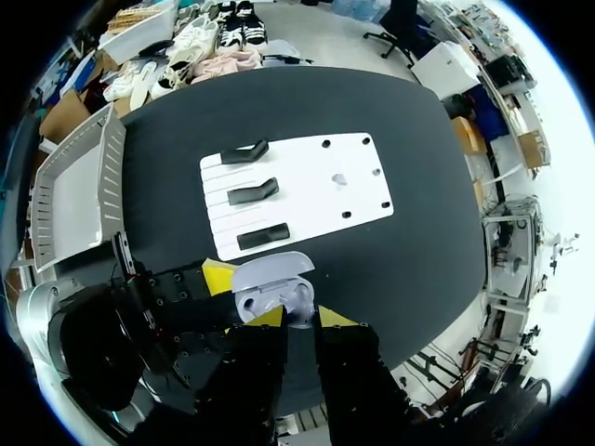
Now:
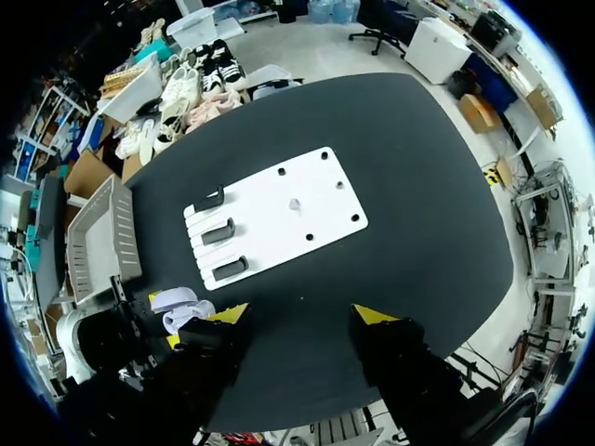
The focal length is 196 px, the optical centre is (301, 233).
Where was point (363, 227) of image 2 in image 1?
[390, 214]
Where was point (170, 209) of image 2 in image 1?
[178, 157]
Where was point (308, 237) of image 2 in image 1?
[345, 214]
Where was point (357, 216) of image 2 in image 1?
[388, 204]
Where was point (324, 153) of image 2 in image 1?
[367, 139]
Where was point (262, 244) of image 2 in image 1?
[300, 213]
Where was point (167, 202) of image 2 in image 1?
[175, 148]
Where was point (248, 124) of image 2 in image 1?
[291, 86]
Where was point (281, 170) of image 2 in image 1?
[326, 142]
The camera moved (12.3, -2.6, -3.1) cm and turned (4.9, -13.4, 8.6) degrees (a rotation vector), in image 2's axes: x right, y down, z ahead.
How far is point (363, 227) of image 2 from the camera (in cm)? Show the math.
In image 1: (390, 214)
Lens distortion: too large to triangulate
Depth ≈ 31.1 cm
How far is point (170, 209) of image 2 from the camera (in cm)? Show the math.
In image 1: (178, 157)
Lens distortion: too large to triangulate
Depth ≈ 33.5 cm
